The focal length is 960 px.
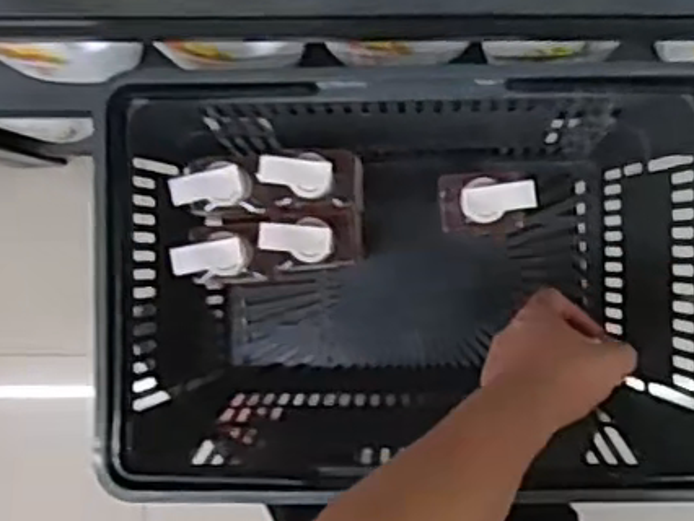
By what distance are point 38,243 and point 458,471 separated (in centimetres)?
170.9

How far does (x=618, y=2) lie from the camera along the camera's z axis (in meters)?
0.531

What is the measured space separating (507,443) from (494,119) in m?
0.451

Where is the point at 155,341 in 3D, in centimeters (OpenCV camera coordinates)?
(-16.0, 6.8, 81.6)

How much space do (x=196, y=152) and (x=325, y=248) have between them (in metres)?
0.186

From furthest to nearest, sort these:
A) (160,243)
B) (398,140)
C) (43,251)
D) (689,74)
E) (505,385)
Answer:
(43,251), (398,140), (160,243), (689,74), (505,385)

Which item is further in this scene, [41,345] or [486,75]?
[41,345]

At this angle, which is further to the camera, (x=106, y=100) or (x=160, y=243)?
(x=160, y=243)

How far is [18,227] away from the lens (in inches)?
78.86

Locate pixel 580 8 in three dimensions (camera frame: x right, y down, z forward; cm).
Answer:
(13.4, -14.4, 54.4)

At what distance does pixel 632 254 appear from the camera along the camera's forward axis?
34.68 inches

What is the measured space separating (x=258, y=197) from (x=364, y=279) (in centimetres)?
20.8

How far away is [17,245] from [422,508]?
1711 mm

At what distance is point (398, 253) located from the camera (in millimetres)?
972

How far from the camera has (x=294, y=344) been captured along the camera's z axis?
97.7 centimetres

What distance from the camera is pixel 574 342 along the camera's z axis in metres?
0.643

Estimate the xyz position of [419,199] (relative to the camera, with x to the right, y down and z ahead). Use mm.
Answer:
(73, -61, 960)

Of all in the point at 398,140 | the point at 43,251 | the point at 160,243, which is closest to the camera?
the point at 160,243

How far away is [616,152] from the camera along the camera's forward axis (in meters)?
0.938

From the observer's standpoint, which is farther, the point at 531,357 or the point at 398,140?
the point at 398,140

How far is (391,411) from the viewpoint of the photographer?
93.0 cm

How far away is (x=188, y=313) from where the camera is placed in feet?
2.810

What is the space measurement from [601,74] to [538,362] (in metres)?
0.233
